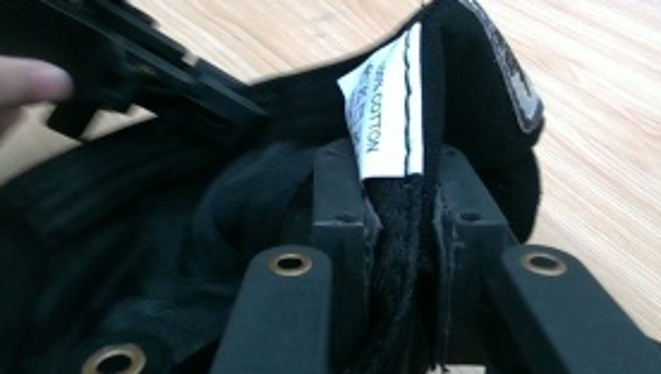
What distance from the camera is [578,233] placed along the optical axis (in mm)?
261

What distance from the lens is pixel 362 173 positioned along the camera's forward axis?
9.3 cm

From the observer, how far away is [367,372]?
0.082 meters

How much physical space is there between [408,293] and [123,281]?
0.164 meters

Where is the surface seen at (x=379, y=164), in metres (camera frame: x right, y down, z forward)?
(0.009, -0.004, 0.092)

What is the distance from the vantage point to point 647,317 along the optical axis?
0.230 metres

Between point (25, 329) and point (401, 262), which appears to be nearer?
point (401, 262)

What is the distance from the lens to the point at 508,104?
0.111 meters

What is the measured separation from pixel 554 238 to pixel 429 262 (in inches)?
7.79

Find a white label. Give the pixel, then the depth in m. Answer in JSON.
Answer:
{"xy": [384, 104], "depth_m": 0.097}

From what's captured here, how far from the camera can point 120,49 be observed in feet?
0.652

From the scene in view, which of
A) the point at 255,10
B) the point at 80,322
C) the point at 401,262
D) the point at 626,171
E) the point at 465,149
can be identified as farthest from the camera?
the point at 255,10

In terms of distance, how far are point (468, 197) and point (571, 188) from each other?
226 mm

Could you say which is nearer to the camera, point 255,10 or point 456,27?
point 456,27

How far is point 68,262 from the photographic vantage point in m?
0.208

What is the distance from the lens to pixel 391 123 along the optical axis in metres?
0.094

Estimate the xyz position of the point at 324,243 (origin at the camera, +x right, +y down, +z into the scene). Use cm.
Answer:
(-0.1, 0.8, 8.0)
